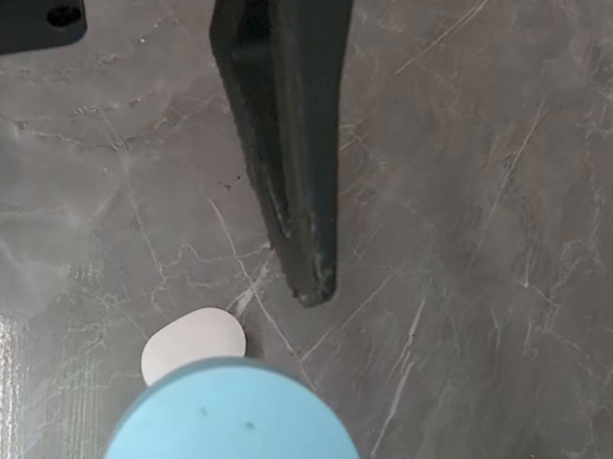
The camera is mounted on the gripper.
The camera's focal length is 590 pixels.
Q1. Estimate depth: the white case near (x=193, y=341). Report lengths in cm.
A1. Around 31.1 centimetres.

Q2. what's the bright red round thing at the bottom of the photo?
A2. it's light blue, not red

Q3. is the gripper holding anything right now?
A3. no, the black finger in view isn't holding or touching anything.

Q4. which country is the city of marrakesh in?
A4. marrakesh is in morocco.

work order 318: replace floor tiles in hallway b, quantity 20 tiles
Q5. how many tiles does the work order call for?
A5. 20 tiles

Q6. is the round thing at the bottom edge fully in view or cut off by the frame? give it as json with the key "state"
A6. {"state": "cut off"}

